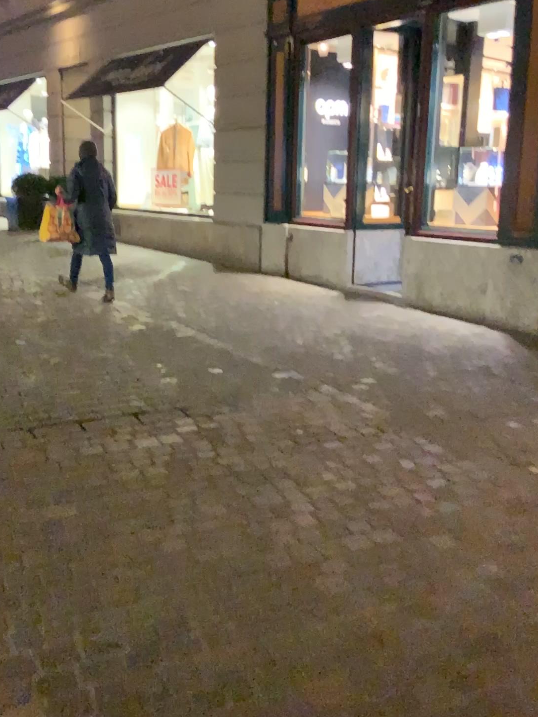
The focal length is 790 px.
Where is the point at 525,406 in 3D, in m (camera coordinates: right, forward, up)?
(1.47, 4.53, -0.28)

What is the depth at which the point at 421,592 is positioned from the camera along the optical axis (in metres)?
2.51

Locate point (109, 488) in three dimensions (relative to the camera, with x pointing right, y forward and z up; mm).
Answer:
(-640, 3189, -521)

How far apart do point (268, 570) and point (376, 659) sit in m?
0.54

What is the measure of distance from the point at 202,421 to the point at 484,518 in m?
1.52

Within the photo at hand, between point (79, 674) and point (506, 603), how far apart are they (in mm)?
1292

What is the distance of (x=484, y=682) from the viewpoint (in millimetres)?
2100

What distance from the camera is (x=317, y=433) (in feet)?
13.0

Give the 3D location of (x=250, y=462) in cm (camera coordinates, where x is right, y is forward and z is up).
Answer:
(-8, 352, -46)

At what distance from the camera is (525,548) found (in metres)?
2.86

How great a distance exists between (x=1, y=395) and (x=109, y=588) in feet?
7.15

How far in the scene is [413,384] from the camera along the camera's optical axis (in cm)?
491

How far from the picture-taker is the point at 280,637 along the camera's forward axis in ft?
7.38

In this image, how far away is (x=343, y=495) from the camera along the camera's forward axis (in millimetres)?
3224

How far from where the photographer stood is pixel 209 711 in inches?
76.8

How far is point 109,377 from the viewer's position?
15.4 ft
